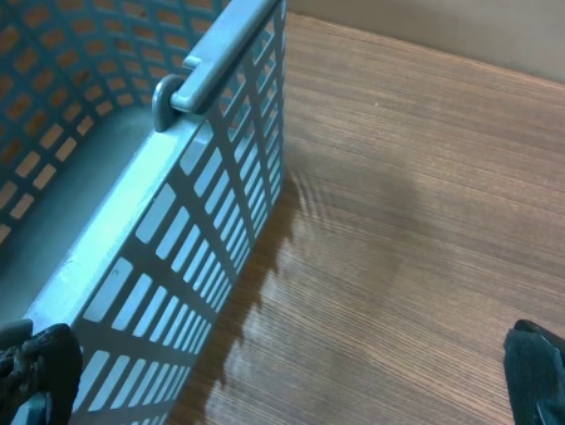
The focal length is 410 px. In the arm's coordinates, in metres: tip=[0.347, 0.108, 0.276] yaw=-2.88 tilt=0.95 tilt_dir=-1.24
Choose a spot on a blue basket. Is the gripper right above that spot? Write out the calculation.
Blue basket: pixel (89, 136)
Going straight down, the gripper lands at: (324, 399)
Gap right in the picture ≈ -0.258 m
Gap up in the picture ≈ 0.265 m
Picture right, in the arm's axes = (cos(yaw), sin(yaw)) = (cos(-2.88), sin(-2.88)) = (-0.966, -0.259)
Picture up, in the arm's axes = (-sin(yaw), cos(yaw)) = (0.259, -0.966)
Move = gap right × picture right + gap up × picture up = -0.258 × (-0.966, -0.259) + 0.265 × (0.259, -0.966) = (0.318, -0.189) m
Target = tip + move = (0.347, 0.108) + (0.318, -0.189) = (0.665, -0.081) m
Length of the move = √(0.318² + (-0.189)²) = 0.370 m
Lined up (within 0.02 m)? 0.370 ≥ 0.02, so no
